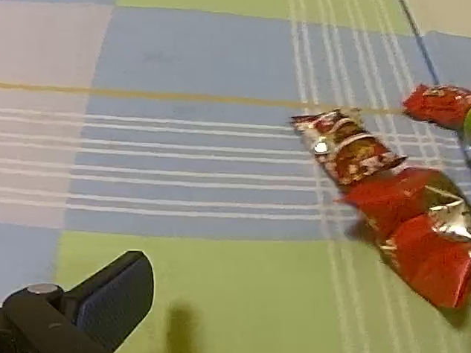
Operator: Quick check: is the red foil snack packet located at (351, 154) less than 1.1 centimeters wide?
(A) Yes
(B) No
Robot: (B)
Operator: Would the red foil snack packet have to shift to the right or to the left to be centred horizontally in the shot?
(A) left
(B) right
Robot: (A)
